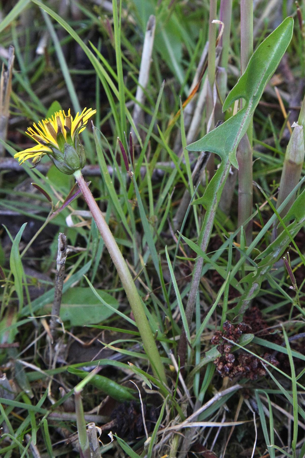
Report the depth value at the narrow pointed leaf tip seen at (247,92).
Answer:
about 182 mm
What distance separates the narrow grass blade seen at (178,297) from the camera?
Answer:
about 192 mm
Say the depth of the green stem seen at (125,280).
Answer:
about 188 mm
